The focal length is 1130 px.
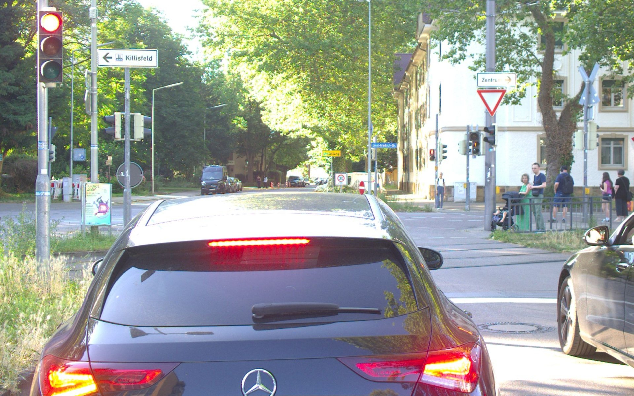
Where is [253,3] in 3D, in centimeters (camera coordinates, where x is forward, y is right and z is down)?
(6687, -365, -1122)

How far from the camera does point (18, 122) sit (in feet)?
194

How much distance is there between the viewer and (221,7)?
6640cm

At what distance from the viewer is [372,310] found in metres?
3.88

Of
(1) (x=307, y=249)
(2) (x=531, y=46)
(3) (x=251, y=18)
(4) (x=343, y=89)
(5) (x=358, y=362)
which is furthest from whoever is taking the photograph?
(3) (x=251, y=18)

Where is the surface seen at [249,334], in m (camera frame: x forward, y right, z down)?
(3.74, -0.21, 0.46)

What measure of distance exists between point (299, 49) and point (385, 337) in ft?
196

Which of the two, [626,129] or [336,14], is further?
[336,14]

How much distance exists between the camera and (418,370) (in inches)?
144

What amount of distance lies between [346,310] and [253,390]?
1.64 feet

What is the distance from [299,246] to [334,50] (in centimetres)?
6018

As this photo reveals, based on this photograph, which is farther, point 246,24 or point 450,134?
point 246,24

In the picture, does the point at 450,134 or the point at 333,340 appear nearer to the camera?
the point at 333,340

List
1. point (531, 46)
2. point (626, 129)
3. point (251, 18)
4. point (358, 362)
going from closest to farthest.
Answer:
point (358, 362) → point (531, 46) → point (626, 129) → point (251, 18)

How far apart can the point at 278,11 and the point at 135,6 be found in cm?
947

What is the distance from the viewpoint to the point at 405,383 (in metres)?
3.73

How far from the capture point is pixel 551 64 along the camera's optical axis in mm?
47045

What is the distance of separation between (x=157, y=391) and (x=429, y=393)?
881 millimetres

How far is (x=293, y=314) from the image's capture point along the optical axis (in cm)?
388

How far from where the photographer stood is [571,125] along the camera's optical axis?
46704 mm

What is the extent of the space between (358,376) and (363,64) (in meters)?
61.2

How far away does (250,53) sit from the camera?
63489 mm

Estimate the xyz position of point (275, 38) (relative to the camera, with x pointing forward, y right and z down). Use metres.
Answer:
(67.83, -2.37, -9.24)
